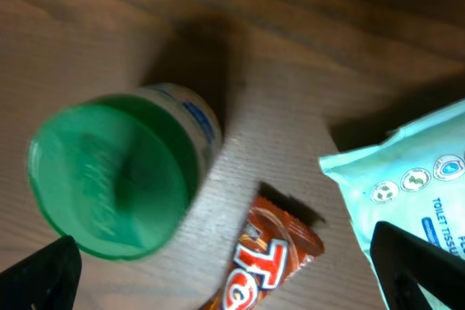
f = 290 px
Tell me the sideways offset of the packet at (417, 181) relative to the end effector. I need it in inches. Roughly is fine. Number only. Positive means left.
-4

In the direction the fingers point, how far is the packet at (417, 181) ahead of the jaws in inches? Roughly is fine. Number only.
2

